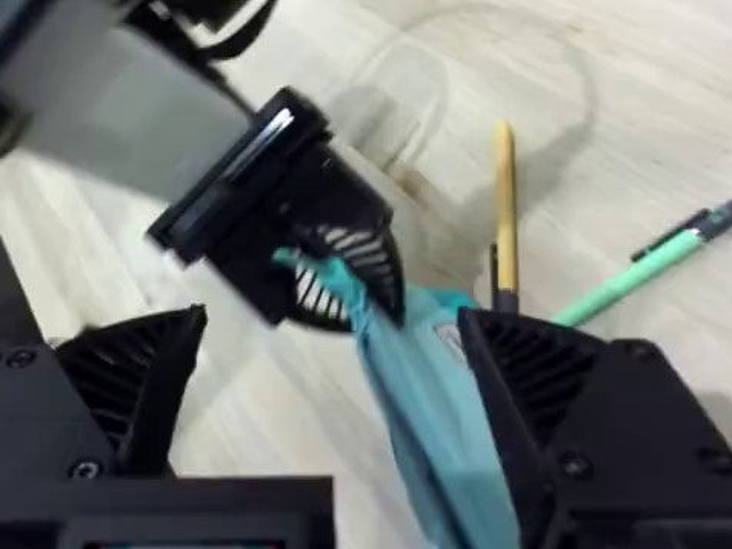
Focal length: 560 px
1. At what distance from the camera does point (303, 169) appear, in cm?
Point (303, 169) sits about 26.2 centimeters away.
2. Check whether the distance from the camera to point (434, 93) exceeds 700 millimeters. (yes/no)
no
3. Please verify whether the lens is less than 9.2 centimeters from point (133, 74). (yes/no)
no
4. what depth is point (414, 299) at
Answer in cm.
The depth is 33.3 centimeters.
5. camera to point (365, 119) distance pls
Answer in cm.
It's roughly 42.9 centimeters from the lens.
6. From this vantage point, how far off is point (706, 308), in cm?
That's 29.8 centimeters.
